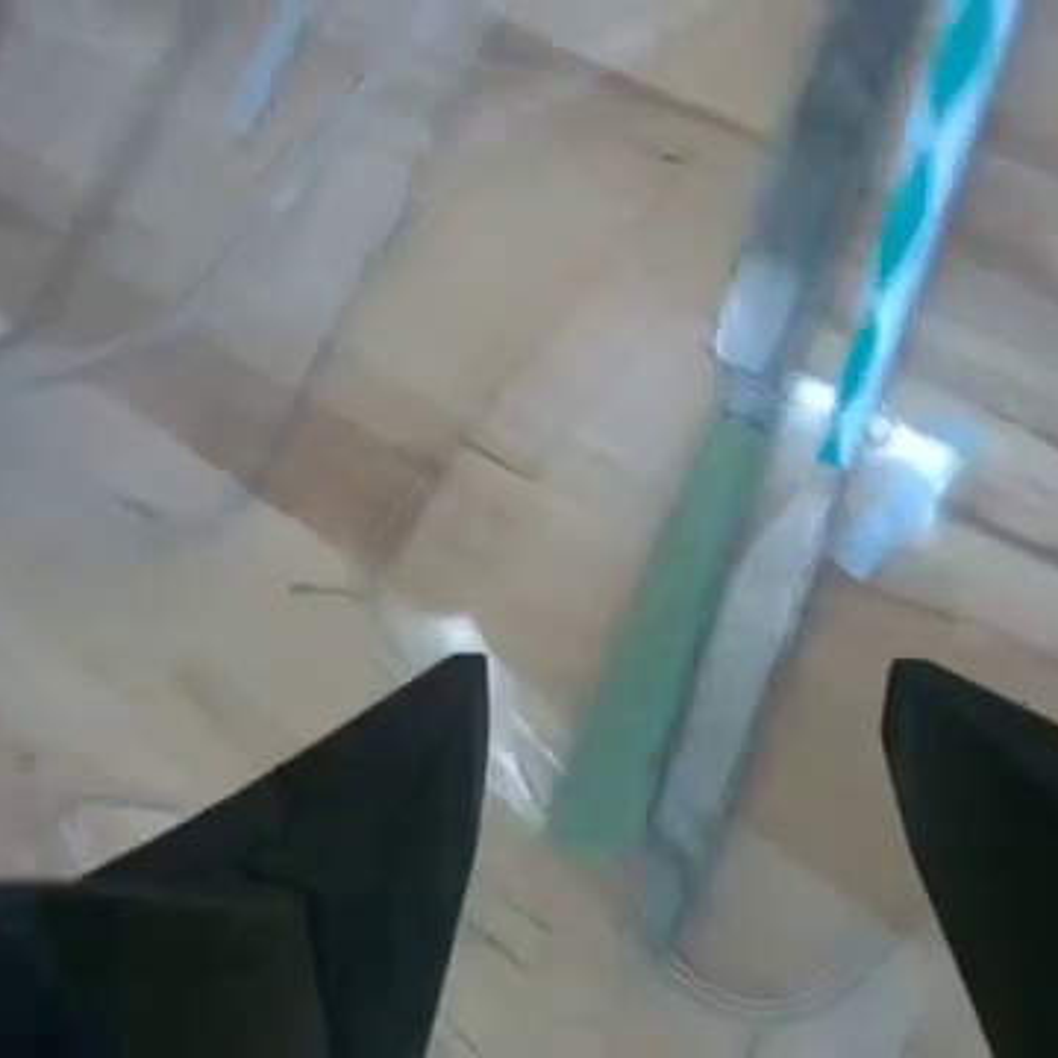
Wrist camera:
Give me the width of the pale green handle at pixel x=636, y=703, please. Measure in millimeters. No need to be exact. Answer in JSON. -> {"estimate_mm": 19}
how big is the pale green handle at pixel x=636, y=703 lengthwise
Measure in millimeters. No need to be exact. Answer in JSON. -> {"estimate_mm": 100}
